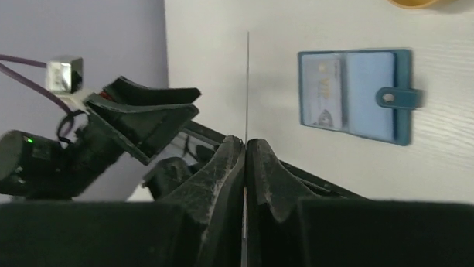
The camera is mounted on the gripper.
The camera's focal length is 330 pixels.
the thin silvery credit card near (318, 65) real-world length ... 9.5 centimeters
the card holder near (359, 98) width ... 10.1 centimeters
